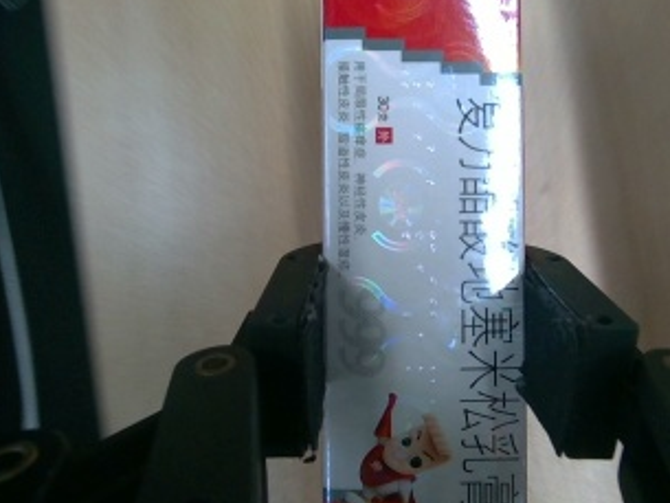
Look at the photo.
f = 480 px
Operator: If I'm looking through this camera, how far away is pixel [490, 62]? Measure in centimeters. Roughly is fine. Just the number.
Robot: 9
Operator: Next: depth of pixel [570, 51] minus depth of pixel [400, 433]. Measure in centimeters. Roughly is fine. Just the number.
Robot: 4
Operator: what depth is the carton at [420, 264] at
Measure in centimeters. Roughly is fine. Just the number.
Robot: 9
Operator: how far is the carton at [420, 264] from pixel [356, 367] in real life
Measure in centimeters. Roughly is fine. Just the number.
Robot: 2
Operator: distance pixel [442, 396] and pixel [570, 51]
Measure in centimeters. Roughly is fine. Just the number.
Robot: 10
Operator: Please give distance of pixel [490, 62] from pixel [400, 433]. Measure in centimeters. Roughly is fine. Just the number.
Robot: 7
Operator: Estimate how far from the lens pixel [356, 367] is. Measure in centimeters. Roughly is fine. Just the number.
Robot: 9
